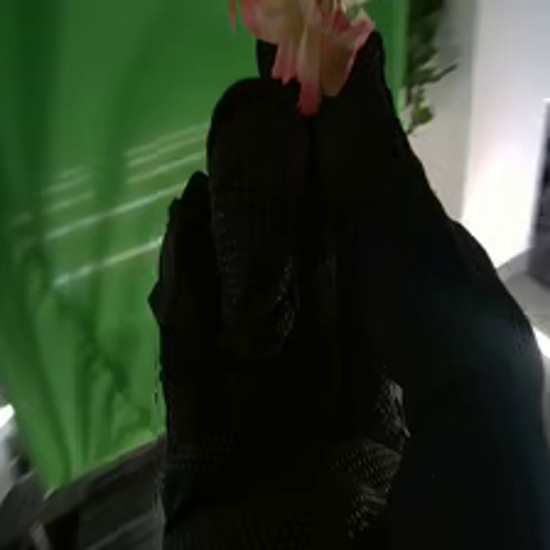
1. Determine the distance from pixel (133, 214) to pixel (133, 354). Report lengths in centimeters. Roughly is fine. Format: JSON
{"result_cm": 36}
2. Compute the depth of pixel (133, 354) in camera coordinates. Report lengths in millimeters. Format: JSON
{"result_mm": 1242}
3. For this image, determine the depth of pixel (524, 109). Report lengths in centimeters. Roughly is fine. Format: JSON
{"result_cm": 228}
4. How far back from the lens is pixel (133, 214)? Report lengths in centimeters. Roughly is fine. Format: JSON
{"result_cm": 114}
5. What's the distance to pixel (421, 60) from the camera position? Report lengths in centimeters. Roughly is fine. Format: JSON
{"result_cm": 222}
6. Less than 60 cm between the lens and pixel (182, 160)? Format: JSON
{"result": false}
